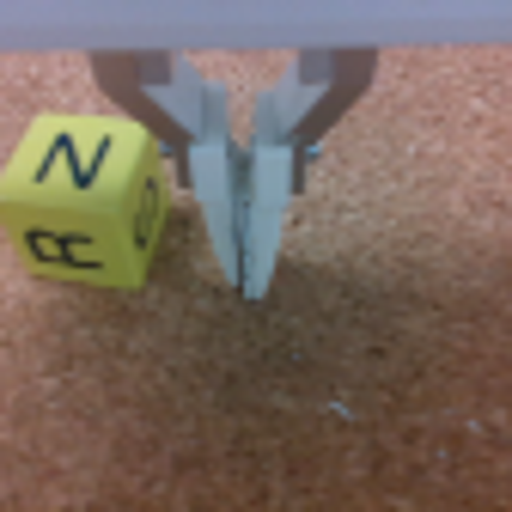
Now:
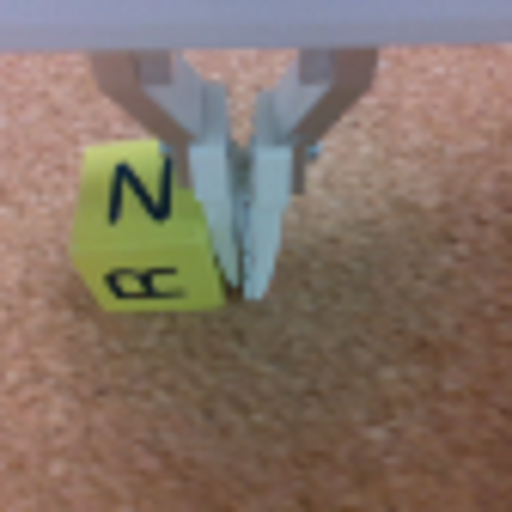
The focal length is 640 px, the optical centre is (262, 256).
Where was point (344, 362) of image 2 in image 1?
[48, 320]
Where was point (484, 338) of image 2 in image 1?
[181, 309]
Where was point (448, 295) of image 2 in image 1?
[164, 271]
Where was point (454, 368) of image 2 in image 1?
[144, 333]
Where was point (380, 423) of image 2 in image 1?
[59, 374]
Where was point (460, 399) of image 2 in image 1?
[138, 359]
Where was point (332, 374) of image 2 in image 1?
[32, 329]
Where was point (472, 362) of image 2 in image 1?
[162, 329]
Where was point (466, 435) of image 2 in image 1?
[131, 390]
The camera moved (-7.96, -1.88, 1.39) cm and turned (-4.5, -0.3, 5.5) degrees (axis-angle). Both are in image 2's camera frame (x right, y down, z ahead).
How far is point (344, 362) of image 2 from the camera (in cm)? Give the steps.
Same point in image 1: (48, 320)
Lens distortion: small
Corrected for the turn = (48, 320) rotated by (4.5, 0.3, -5.5) degrees = (58, 289)
Parallax in x = 58 − 344 = -286 px
Pixels from centre = 58 − 262 = -204 px
Depth = (focal length × move right − pixels from centre × move ahead) ÷ parallax = (640 × (-7.96) − (-204) × 1.39) ÷ (-286) = (-5094.4 − (-283.56)) ÷ (-286) = -4810.84 ÷ (-286) = 16.8 cm
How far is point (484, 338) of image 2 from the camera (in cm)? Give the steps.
Same point in image 1: (181, 309)
Lens distortion: small
Corrected for the turn = (181, 309) rotated by (4.5, 0.3, -5.5) degrees = (188, 266)
Parallax in x = 188 − 484 = -296 px
Pixels from centre = 188 − 262 = -74 px
Depth = (focal length × move right − pixels from centre × move ahead) ÷ parallax = (640 × (-7.96) − (-74) × 1.39) ÷ (-296) = (-5094.4 − (-102.86)) ÷ (-296) = -4991.54 ÷ (-296) = 16.9 cm
